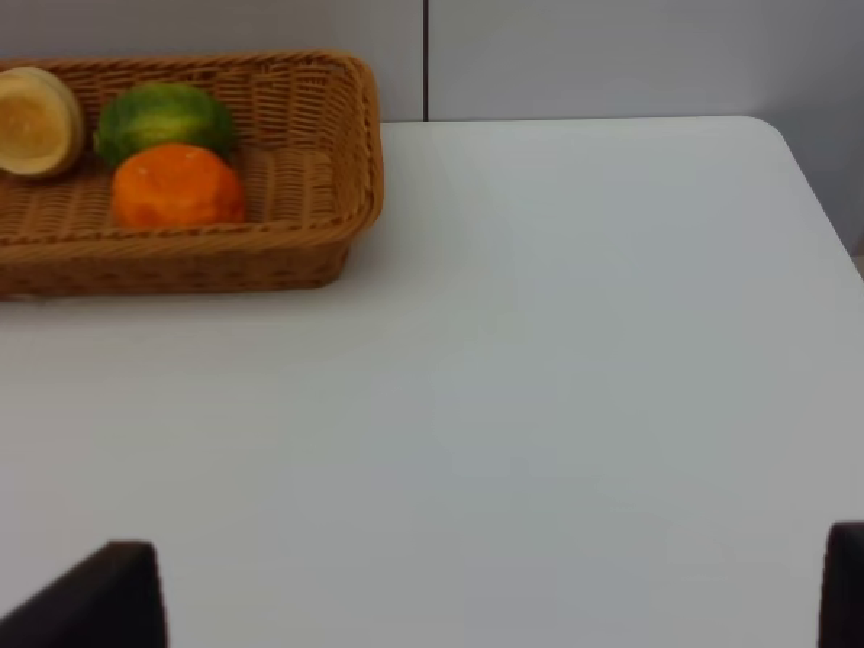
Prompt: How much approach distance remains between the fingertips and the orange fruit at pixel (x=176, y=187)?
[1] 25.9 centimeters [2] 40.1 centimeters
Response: 2

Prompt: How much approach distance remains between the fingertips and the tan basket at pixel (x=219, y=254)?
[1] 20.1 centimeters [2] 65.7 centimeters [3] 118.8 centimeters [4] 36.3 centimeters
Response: 4

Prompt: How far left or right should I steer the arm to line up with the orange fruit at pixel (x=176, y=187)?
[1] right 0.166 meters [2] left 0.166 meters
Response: 2

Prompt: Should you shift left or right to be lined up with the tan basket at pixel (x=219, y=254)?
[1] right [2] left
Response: 2

